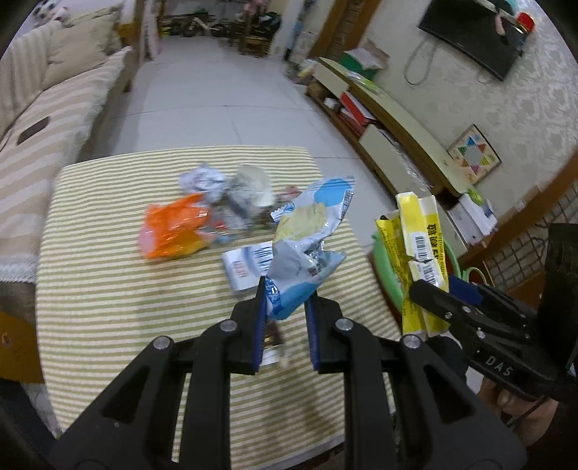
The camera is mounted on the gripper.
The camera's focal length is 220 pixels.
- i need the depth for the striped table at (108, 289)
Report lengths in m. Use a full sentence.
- In this image, the depth of the striped table at (108, 289) is roughly 0.203 m.
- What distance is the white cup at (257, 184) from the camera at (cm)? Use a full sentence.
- In this image, the depth of the white cup at (257, 184) is roughly 27.6 cm.
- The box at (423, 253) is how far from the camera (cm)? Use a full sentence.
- From where the picture was taken, the box at (423, 253) is about 14.8 cm away.
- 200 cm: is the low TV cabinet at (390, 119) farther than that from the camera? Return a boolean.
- False
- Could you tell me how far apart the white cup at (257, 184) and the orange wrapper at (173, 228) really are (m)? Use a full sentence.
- The Euclidean distance from the white cup at (257, 184) to the orange wrapper at (173, 228) measures 0.116 m.
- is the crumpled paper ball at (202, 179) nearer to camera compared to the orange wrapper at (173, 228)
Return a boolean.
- False
